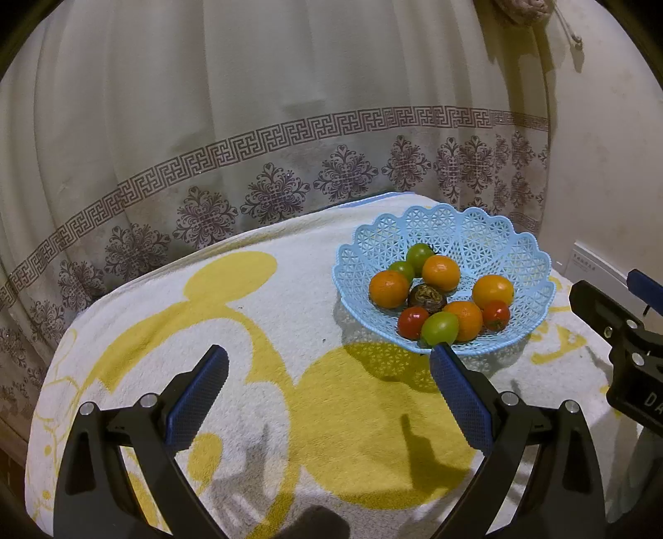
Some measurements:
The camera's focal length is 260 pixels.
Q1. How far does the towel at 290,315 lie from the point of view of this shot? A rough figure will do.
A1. 0.27 meters

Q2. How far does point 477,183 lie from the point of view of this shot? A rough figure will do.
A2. 0.53 meters

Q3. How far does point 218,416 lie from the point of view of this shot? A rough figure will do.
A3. 0.18 meters

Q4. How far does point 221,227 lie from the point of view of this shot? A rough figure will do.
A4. 0.49 meters

